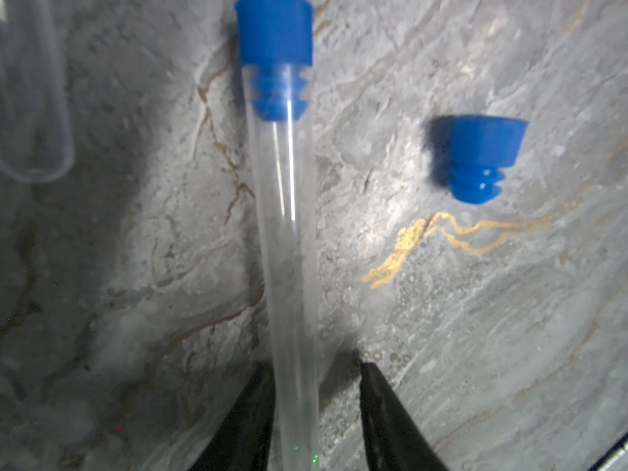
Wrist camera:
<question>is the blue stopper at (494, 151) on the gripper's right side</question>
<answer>Yep</answer>
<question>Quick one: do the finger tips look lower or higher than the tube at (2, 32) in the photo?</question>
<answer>Lower</answer>
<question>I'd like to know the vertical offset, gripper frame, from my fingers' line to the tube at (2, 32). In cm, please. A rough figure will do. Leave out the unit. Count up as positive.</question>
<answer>+10</answer>
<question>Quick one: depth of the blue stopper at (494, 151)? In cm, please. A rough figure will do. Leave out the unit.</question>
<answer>7</answer>
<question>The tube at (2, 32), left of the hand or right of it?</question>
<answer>left</answer>
